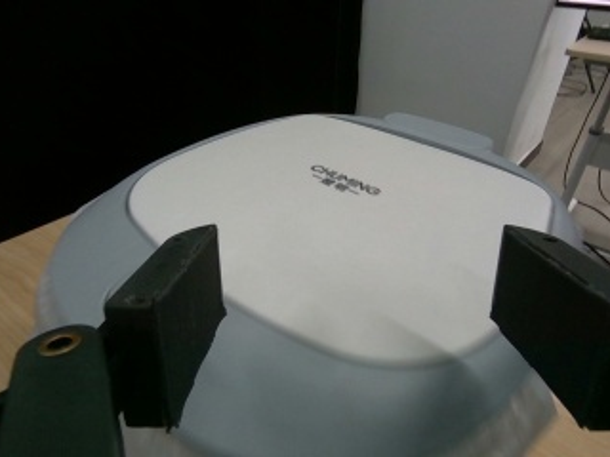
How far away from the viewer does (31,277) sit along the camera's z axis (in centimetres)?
50.6

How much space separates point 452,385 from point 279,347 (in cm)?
4.7

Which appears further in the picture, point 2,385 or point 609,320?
point 2,385

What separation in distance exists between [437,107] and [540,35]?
44.5 cm

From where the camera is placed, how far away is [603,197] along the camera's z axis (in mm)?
1867

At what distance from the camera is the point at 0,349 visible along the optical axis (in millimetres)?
420

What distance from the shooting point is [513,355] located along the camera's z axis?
11.1cm

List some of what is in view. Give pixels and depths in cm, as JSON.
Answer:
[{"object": "lid", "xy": [338, 229], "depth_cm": 15.7}]

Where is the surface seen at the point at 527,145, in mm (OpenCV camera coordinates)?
(1077, -403, 1957)

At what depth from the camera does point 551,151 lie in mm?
2261

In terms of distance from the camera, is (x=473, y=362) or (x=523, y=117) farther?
(x=523, y=117)

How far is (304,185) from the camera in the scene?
18.6 cm

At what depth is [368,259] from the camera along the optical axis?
0.143 m

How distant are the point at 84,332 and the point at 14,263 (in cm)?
56.8

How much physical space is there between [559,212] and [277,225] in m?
0.123

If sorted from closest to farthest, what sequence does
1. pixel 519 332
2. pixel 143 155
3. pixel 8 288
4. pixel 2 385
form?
pixel 519 332
pixel 2 385
pixel 8 288
pixel 143 155

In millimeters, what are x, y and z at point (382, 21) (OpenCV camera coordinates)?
(320, -854, 1690)

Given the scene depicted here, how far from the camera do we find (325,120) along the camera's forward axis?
25.3 centimetres
